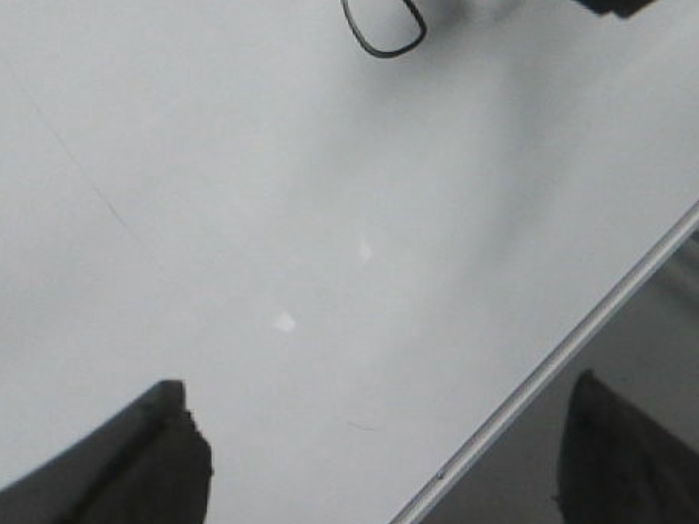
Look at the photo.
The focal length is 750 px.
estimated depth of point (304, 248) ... 33.9 centimeters
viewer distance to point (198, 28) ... 28.6 centimeters
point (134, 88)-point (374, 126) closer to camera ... point (134, 88)
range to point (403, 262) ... 37.4 centimeters
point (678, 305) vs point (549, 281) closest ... point (549, 281)
